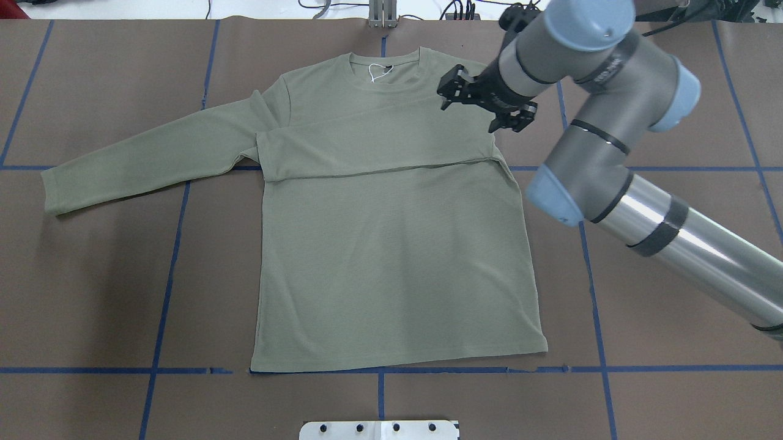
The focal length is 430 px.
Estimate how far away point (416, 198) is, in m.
0.873
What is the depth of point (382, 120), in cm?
93.3
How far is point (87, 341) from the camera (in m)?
0.766
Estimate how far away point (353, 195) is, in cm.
86.9
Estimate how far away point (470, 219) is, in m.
0.856
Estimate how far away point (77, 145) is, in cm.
90.8
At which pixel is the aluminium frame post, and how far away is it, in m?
(382, 13), 0.992 m
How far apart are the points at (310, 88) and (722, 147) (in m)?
0.916
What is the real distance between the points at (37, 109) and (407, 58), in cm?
82.4
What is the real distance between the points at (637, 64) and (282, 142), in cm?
67.3
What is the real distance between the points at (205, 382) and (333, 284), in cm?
27.5
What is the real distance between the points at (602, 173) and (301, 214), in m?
0.564
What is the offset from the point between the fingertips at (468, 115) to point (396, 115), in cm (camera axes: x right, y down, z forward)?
-12.2, -5.1, 20.8
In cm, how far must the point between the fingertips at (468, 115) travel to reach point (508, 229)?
25.1
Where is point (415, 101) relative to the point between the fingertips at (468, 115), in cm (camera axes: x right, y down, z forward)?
-8.0, -8.7, 22.3
